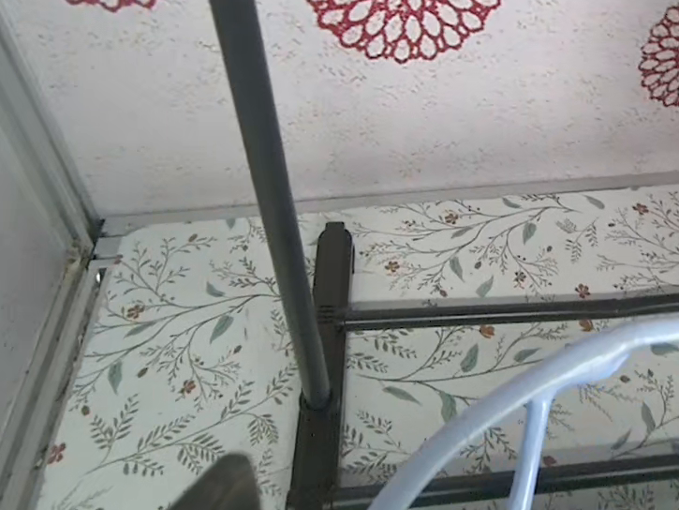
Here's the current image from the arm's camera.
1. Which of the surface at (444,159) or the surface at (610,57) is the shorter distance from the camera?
the surface at (610,57)
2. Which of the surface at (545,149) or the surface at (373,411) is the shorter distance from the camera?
the surface at (373,411)
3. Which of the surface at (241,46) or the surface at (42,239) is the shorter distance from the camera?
the surface at (241,46)
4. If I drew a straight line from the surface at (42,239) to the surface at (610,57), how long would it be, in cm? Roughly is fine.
60 centimeters
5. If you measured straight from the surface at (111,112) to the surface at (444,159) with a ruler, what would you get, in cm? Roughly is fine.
37 centimeters
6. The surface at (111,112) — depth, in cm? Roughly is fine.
76 centimeters
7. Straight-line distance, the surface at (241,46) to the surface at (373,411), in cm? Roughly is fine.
37 centimeters
